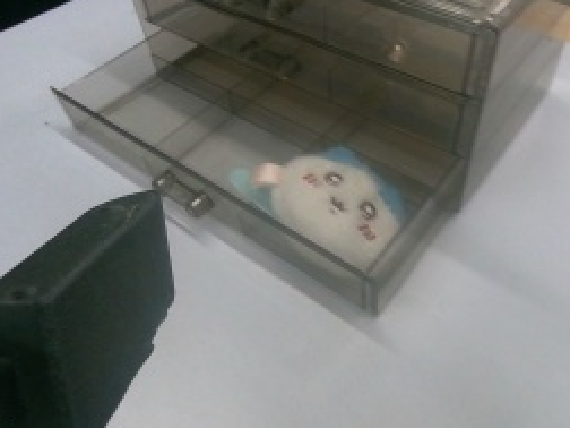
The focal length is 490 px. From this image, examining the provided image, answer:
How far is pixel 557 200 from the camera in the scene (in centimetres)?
24.5

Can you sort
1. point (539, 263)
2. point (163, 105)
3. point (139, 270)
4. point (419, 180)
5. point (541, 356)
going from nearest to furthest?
1. point (139, 270)
2. point (541, 356)
3. point (539, 263)
4. point (419, 180)
5. point (163, 105)

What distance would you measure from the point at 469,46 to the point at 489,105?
33mm

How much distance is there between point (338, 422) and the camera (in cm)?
18.7

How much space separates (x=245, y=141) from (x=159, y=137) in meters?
0.055

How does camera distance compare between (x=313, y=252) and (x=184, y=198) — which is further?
(x=184, y=198)

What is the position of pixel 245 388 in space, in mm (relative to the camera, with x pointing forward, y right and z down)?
(201, -15, 70)

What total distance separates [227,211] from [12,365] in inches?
7.08

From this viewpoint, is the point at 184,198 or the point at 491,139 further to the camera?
the point at 184,198

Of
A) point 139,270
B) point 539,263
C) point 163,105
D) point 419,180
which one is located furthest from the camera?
point 163,105

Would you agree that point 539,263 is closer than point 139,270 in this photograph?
No

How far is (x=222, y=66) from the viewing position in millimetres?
339

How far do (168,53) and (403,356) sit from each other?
0.823ft

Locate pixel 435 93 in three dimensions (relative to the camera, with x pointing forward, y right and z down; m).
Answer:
(0.207, 0.065, -0.052)

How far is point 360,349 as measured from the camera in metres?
0.205

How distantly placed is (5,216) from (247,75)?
0.162 metres

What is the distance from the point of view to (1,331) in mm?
65

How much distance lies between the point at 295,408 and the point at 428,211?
10.2 cm

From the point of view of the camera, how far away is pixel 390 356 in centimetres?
20.2

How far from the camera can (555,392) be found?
7.16 inches

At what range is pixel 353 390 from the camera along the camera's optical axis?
194mm

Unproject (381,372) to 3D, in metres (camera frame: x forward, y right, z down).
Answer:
(0.198, 0.040, 0.065)

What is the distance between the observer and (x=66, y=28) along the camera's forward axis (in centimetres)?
42.2
